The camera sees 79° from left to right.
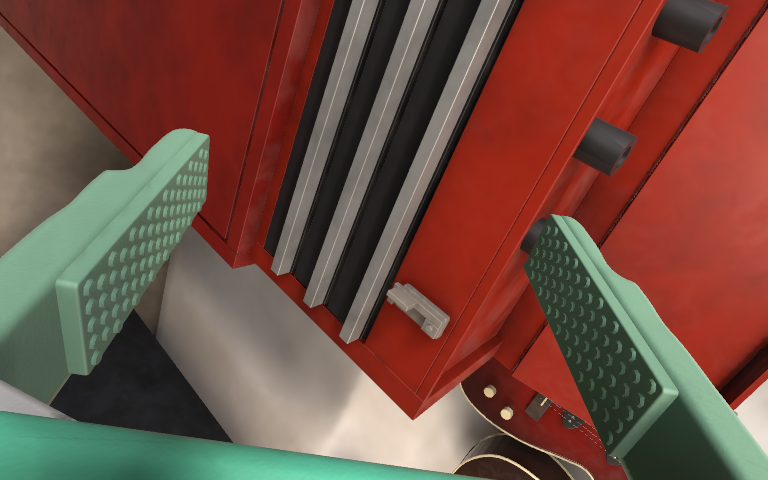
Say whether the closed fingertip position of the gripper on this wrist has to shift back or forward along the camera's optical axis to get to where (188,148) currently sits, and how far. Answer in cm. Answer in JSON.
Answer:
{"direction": "back", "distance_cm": 2.4}

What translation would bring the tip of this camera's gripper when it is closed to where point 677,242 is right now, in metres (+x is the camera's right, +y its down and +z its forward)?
(0.255, 0.012, 0.258)

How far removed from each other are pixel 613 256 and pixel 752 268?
0.340 feet

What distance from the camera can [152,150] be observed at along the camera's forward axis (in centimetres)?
11.7

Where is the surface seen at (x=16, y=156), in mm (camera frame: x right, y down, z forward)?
(-993, -226, 1263)

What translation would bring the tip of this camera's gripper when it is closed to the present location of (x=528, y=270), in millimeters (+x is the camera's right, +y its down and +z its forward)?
(49, 20, 9)

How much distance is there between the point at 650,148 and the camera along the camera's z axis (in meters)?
0.399

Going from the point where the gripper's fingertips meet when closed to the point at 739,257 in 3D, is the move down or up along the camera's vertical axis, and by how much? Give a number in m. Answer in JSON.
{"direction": "down", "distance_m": 0.025}

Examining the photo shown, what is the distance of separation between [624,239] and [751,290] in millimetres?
105

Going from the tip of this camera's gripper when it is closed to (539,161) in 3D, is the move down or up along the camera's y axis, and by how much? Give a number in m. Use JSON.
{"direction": "up", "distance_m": 0.040}

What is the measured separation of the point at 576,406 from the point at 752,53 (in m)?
0.352

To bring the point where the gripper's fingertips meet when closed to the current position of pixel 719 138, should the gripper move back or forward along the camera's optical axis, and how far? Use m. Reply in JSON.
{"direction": "forward", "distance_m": 0.224}

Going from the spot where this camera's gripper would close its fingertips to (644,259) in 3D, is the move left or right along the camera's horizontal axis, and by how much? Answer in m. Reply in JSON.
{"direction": "right", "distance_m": 0.235}

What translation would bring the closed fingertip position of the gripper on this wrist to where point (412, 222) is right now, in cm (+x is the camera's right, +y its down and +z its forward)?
(2.4, -0.4, 22.4)

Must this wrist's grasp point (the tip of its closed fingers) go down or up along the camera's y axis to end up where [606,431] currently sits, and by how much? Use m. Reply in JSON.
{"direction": "down", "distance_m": 0.052}

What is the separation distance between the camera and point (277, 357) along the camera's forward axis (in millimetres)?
1511

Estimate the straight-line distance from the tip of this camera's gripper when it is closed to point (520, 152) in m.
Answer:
0.193

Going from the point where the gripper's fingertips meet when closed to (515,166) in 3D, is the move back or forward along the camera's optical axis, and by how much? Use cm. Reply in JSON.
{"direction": "forward", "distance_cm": 16.6}

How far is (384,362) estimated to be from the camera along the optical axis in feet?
1.369

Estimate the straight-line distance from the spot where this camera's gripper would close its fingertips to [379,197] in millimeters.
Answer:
242
